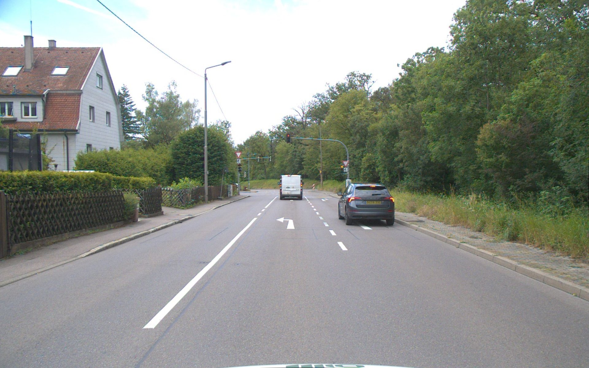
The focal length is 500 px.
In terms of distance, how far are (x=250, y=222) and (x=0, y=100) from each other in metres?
28.2

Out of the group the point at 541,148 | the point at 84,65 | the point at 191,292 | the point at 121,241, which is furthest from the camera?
the point at 84,65

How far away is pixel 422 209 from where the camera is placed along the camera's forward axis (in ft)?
68.0

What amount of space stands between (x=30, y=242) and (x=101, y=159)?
18.6 metres

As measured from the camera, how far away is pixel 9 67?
40.0 m

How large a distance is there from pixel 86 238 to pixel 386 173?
38767 millimetres

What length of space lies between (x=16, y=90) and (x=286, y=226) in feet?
98.4

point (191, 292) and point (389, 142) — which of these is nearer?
point (191, 292)

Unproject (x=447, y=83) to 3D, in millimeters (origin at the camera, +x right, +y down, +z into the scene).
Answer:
(8266, -5191, 27675)

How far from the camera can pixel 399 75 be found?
49307 mm

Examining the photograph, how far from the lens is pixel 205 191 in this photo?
33.8 metres

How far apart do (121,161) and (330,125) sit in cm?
4286

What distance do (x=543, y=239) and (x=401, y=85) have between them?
132ft

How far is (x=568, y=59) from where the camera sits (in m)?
12.6

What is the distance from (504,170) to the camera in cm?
2266

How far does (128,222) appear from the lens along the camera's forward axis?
58.9 feet

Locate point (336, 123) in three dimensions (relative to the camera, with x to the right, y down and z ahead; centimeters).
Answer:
(520, -765, 6927)

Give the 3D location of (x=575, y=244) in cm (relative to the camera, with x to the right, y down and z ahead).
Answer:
(543, 119, 976)

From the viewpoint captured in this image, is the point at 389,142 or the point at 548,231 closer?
the point at 548,231

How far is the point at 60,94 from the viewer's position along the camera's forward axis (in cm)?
3770

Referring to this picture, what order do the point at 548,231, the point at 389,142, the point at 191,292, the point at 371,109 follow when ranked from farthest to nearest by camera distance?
the point at 371,109
the point at 389,142
the point at 548,231
the point at 191,292

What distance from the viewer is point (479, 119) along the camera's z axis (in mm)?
26709

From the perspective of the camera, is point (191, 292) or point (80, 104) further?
point (80, 104)
